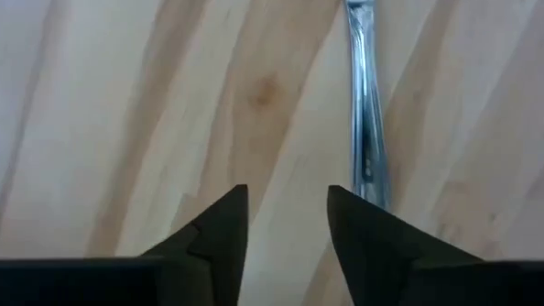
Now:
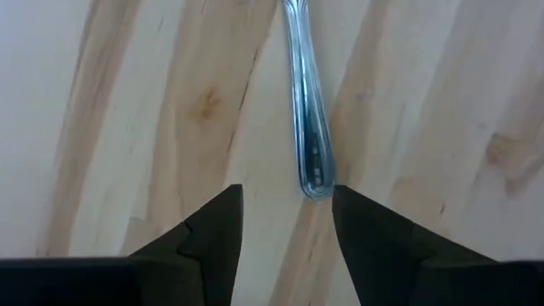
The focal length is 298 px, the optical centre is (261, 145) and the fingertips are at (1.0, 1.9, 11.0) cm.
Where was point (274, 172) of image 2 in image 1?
[325, 162]
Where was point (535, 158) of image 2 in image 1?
out of view
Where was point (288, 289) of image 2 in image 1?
[325, 279]
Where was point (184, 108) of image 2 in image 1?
[242, 93]
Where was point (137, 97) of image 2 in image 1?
[199, 82]
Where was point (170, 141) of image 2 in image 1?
[227, 124]
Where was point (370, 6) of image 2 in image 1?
[436, 6]
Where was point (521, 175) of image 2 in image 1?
out of view
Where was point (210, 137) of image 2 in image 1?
[265, 123]
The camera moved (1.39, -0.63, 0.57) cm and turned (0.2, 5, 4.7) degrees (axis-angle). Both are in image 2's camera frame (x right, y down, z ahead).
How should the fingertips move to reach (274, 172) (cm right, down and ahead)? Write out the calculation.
Same point in image 1: (325, 162)
Lens distortion: small
With the camera's turn undone = (325, 162) rotated by (-0.2, -5, -4.7) degrees = (299, 159)
Parallax in x = 299 - 274 = 25 px
Pixels from centre = 299 - 261 = 38 px
Depth = (focal length × move right - pixels from centre × move ahead) / parallax = (298 × 1.39 - 38 × 0.57) / 25 = (414.22 - 21.66) / 25 = 392.56 / 25 = 15.7 cm
Right of the camera = (x - centre x) × depth / focal length = (274 - 261) × 15.7 / 298 = 0.7 cm
Down from the camera = (y - centre y) × depth / focal length = (172 - 145) × 15.7 / 298 = 1.4 cm
From the fingertips = (right, down, depth) - fingertips = (0.7, 1.4, 15.7) - (1.0, 1.9, 11.0) = (-0.3, -0.5, 4.7) cm
Between the fingers? no
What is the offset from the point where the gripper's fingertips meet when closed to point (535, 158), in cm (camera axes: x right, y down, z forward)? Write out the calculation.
Same point in image 1: out of view, so can't triangulate
Estimated depth ≈ 16.8 cm
Right of the camera ≈ 15.7 cm
Down from the camera ≈ 0.7 cm
From the fingertips = (right, down, depth) - fingertips = (15.7, 0.7, 16.8) - (1.0, 1.9, 11.0) = (14.7, -1.2, 5.8) cm
Between the fingers? no
